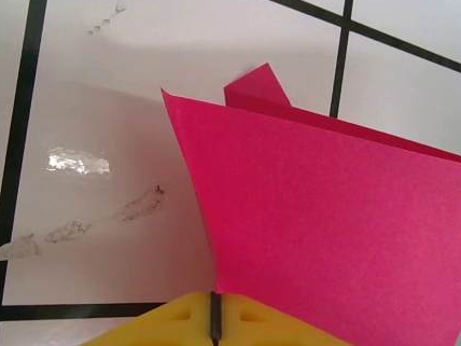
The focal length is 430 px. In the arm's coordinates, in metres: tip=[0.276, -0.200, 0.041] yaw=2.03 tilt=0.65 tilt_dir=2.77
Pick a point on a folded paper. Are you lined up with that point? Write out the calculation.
Folded paper: pixel (351, 222)
Going straight down, the gripper lands at: (159, 274)
Gap right in the picture ≈ 0.038 m
Gap up in the picture ≈ 0.018 m
Picture right, in the arm's axes = (cos(yaw), sin(yaw)) = (cos(2.03), sin(2.03)) = (-0.443, 0.896)
Picture up, in the arm's axes = (-sin(yaw), cos(yaw)) = (-0.896, -0.443)
Move = gap right × picture right + gap up × picture up = 0.038 × (-0.443, 0.896) + 0.018 × (-0.896, -0.443) = (-0.033, 0.026) m
Goal = tip + move = (0.276, -0.200) + (-0.033, 0.026) = (0.243, -0.174) m
Distance to move = √((-0.033)² + 0.026²) = 0.042 m
Lined up (within 0.02 m)? 0.042 ≥ 0.02, so no
